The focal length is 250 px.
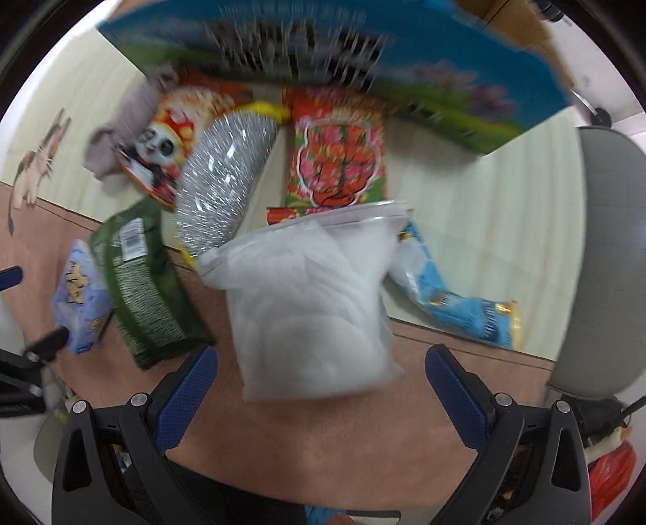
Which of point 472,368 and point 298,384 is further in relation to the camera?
point 472,368

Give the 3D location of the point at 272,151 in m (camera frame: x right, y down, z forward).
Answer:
(-0.040, -0.093, 0.175)

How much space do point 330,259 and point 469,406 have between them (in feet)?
0.332

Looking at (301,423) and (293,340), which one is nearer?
(293,340)

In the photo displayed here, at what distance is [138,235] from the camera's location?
167 millimetres

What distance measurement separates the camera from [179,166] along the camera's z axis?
0.160 m

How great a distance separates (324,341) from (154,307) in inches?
5.57

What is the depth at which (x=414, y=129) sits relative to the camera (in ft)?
0.576

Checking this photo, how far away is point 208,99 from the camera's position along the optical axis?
151 millimetres

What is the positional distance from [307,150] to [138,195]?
0.516ft

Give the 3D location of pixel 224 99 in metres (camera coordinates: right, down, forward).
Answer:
(-0.081, -0.139, 0.155)

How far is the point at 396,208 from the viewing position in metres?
0.147

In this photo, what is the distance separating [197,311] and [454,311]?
20.3cm

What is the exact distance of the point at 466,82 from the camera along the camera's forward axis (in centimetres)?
9.1

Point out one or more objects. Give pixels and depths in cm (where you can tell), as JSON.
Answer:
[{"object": "red flowered packet", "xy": [339, 162], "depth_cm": 15.7}, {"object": "panda packet", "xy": [162, 150], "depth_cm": 15.2}, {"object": "silver-and-yellow pack", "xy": [222, 178], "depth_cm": 14.8}, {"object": "large blue-green box", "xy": [323, 61], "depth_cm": 11.2}, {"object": "blue snack bag", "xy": [456, 303], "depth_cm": 17.6}, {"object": "grey chair", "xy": [602, 263]}]

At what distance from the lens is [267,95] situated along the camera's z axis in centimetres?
16.5

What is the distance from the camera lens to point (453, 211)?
0.183m
